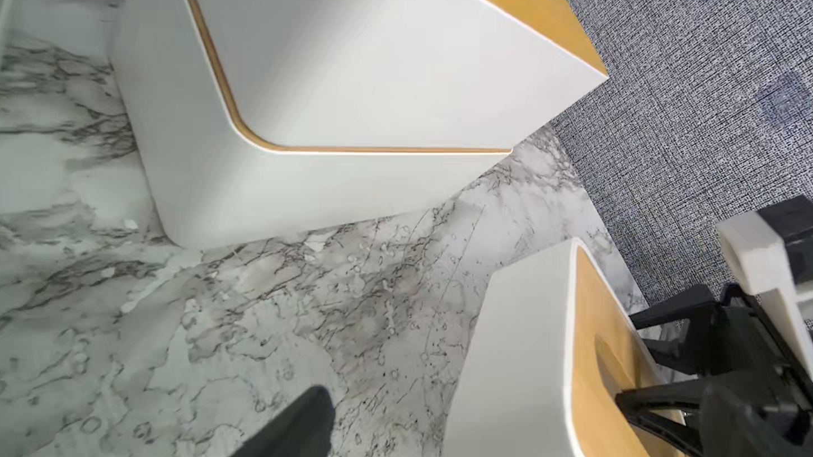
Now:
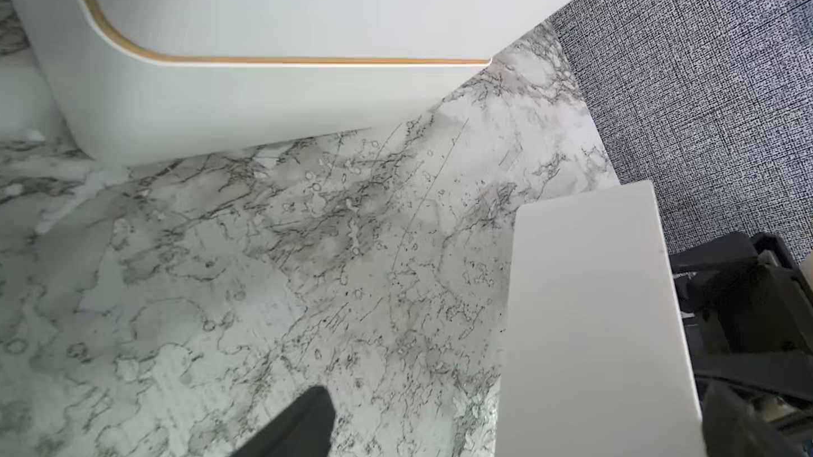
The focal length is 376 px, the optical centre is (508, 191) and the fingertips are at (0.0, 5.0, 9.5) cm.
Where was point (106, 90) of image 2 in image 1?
[216, 177]
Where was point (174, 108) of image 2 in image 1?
[261, 192]
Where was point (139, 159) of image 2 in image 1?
[213, 243]
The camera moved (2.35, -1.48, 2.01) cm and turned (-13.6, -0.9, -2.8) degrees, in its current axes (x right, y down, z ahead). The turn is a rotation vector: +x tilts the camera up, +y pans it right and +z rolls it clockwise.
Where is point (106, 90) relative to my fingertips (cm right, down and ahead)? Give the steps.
In image 1: (216, 177)
Lens distortion: small
With the camera's turn undone = (216, 177) rotated by (13.6, 0.9, 2.8) degrees = (217, 71)
Shift in x = 217 - 106 = 111 px
Pixels from centre = 217 - 508 = -291 px
Depth = (focal length · move right - pixels from centre · move ahead) / shift = (376 · 2.35 - (-291) · 2.01) / 111 = (883.6 - (-584.91)) / 111 = 1468.51 / 111 = 13.2 cm
Right of the camera ≈ -14.2 cm
Down from the camera ≈ -3.3 cm
From the fingertips = (right, down, depth) - fingertips = (-14.2, -3.3, 13.2) - (0.0, 5.0, 9.5) = (-14.2, -8.3, 3.7) cm
Between the fingers? no
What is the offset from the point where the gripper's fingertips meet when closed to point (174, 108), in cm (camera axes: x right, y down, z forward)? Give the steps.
In image 1: (261, 192)
Lens distortion: small
With the camera's turn undone = (261, 192) rotated by (13.6, 0.9, 2.8) degrees = (264, 89)
Shift in x = 264 - 174 = 90 px
Pixels from centre = 264 - 508 = -244 px
Depth = (focal length · move right - pixels from centre · move ahead) / shift = (376 · 2.35 - (-244) · 2.01) / 90 = (883.6 - (-490.44)) / 90 = 1374.04 / 90 = 15.3 cm
Right of the camera ≈ -13.7 cm
Down from the camera ≈ -3.2 cm
From the fingertips = (right, down, depth) - fingertips = (-13.7, -3.2, 15.3) - (0.0, 5.0, 9.5) = (-13.7, -8.2, 5.8) cm
Between the fingers? no
